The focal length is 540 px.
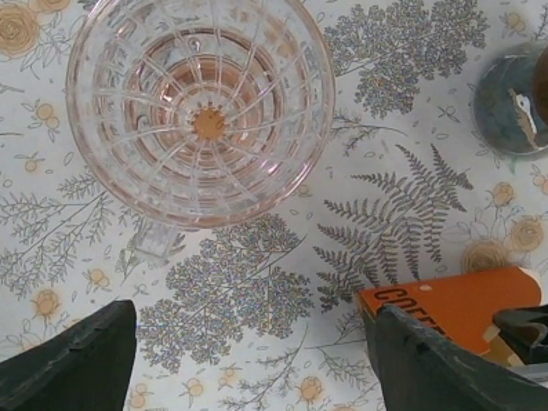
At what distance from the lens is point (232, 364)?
1.392ft

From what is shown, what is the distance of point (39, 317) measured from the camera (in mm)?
412

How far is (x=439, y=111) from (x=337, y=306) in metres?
0.175

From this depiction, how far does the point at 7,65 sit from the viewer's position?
1.338 feet

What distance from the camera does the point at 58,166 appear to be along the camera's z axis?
0.412 metres

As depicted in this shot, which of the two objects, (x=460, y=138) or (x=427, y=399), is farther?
(x=460, y=138)

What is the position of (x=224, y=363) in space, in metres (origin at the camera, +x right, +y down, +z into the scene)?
(-0.040, 0.127, 0.424)

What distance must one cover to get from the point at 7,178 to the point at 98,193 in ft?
0.231

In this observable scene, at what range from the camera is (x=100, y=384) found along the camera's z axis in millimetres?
113

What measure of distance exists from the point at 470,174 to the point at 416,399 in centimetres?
35.8

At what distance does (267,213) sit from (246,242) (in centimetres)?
2.8

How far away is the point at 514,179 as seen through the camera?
1.443ft

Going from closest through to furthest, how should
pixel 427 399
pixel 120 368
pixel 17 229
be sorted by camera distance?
pixel 427 399, pixel 120 368, pixel 17 229

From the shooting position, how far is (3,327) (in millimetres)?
410

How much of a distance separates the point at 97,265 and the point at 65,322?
52 millimetres

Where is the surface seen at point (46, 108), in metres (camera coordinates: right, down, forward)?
(-0.174, -0.074, 0.411)

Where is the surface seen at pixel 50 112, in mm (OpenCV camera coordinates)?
(-171, -71, 411)

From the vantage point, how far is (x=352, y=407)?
0.432m

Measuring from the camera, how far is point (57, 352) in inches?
3.91

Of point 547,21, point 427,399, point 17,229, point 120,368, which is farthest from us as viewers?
point 547,21

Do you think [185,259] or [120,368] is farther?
[185,259]

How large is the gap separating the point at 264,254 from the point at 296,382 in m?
0.108
